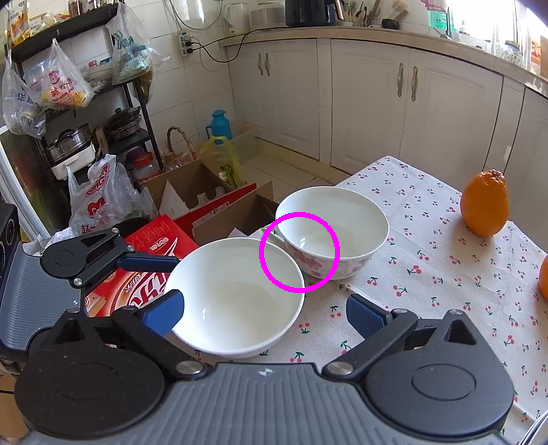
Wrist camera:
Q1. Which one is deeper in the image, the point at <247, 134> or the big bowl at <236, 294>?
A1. the point at <247, 134>

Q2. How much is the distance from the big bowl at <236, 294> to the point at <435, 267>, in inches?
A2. 8.9 inches

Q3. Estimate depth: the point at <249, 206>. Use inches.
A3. 29.8 inches

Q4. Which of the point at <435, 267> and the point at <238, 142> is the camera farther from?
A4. the point at <238, 142>

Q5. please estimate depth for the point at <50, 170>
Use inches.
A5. 33.7 inches

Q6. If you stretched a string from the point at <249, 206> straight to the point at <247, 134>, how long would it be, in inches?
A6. 39.3 inches

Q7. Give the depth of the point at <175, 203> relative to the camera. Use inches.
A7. 32.7 inches

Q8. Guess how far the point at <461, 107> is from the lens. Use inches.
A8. 24.3 inches

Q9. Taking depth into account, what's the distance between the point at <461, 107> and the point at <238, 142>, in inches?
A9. 50.4 inches

